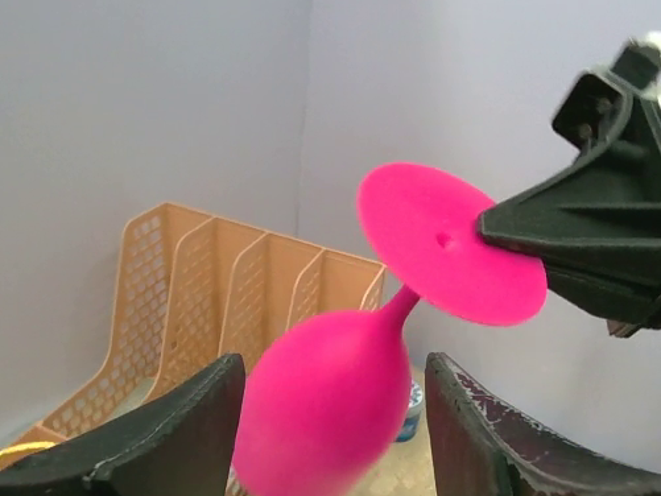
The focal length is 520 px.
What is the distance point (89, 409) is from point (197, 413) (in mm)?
660

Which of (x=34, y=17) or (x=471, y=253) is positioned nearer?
(x=471, y=253)

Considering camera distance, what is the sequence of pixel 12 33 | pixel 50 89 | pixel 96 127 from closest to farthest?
pixel 12 33, pixel 50 89, pixel 96 127

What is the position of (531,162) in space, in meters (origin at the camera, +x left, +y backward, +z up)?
(-0.277, -0.696, 0.117)

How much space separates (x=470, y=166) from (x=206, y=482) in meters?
0.704

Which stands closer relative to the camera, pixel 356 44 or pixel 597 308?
pixel 597 308

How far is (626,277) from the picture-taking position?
0.192 metres

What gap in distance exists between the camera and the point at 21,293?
658 millimetres

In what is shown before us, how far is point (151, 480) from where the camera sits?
0.263ft

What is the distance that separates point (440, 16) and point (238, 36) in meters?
0.287

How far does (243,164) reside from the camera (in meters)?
0.860

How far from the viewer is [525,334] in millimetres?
756

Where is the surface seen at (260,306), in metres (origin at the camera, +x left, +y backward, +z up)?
(0.095, -0.708, -0.081)

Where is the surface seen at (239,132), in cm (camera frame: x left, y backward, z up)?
(14.2, -83.1, 18.1)

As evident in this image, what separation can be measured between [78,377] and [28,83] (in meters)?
0.417

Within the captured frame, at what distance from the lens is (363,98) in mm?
832

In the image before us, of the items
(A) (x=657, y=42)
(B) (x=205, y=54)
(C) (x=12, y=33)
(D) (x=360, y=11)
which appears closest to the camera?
(A) (x=657, y=42)

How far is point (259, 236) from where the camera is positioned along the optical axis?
67.8 centimetres

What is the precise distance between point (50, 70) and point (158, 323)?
359 mm

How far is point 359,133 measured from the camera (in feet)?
2.820

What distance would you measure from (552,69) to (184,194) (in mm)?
543

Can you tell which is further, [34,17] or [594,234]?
[34,17]

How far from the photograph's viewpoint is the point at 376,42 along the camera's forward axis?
78.7 cm
